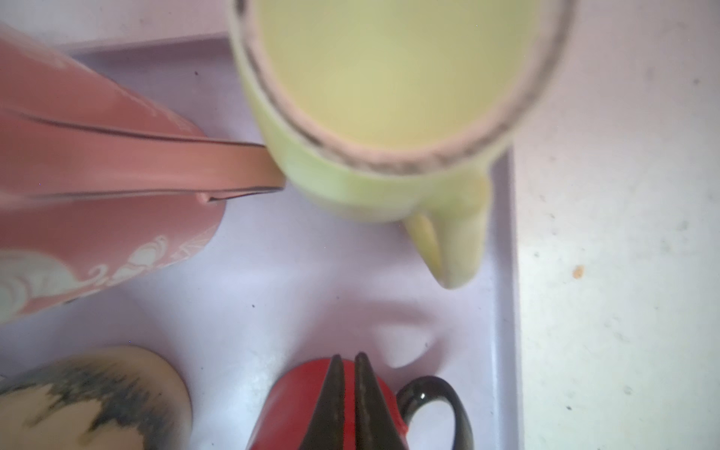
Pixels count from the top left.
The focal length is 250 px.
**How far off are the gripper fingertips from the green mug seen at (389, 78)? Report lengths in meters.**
About 0.090 meters

